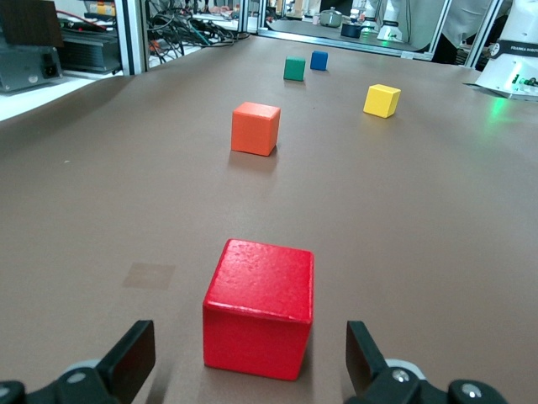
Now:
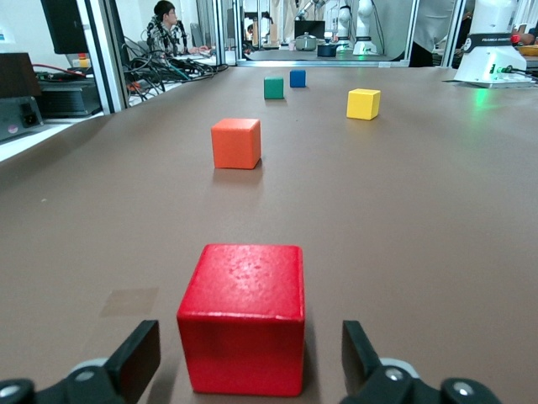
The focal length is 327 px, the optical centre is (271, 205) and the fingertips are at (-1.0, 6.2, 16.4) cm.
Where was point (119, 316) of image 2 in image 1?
[139, 288]
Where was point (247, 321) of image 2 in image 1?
[263, 317]
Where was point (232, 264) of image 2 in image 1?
[251, 262]
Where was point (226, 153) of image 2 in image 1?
[244, 138]
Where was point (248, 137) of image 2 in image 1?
[267, 125]
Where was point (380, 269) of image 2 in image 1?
[378, 275]
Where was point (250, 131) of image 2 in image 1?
[271, 120]
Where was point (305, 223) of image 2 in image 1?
[313, 220]
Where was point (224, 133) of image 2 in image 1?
[244, 118]
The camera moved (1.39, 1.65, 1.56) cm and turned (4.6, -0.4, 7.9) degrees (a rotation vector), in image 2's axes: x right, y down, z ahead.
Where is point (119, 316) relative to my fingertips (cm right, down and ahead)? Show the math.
In image 1: (139, 288)
Lens distortion: small
Corrected for the turn = (139, 288) rotated by (-4.6, 0.4, -7.9) degrees = (153, 334)
Parallax in x = 153 - 119 = 34 px
Pixels from centre = 153 - 271 = -118 px
Depth = (focal length · move right - pixels from centre · move ahead) / parallax = (327 · 1.39 - (-118) · 1.56) / 34 = (454.53 - (-184.08)) / 34 = 638.61 / 34 = 18.8 cm
Right of the camera = (x - centre x) · depth / focal length = (119 - 271) · 18.8 / 327 = -8.7 cm
Down from the camera = (y - centre y) · depth / focal length = (316 - 205) · 18.8 / 327 = 6.4 cm
From the fingertips = (right, down, depth) - fingertips = (-8.7, 6.4, 18.8) - (-1.0, 6.2, 16.4) = (-7.7, 0.2, 2.4) cm
If I closed now, would that point be between the fingertips? no
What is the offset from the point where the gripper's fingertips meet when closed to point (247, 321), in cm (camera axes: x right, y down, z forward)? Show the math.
In image 1: (263, 317)
Lens distortion: small
Corrected for the turn = (263, 317) rotated by (-4.6, 0.4, -7.9) degrees = (283, 347)
Parallax in x = 283 - 247 = 36 px
Pixels from centre = 283 - 271 = 12 px
Depth = (focal length · move right - pixels from centre · move ahead) / parallax = (327 · 1.39 - 12 · 1.56) / 36 = (454.53 - 18.72) / 36 = 435.81 / 36 = 12.1 cm
Right of the camera = (x - centre x) · depth / focal length = (247 - 271) · 12.1 / 327 = -0.9 cm
Down from the camera = (y - centre y) · depth / focal length = (321 - 205) · 12.1 / 327 = 4.3 cm
From the fingertips = (right, down, depth) - fingertips = (-0.9, 4.3, 12.1) - (-1.0, 6.2, 16.4) = (0.1, -1.9, -4.3) cm
If I closed now, would that point be between the fingertips? no
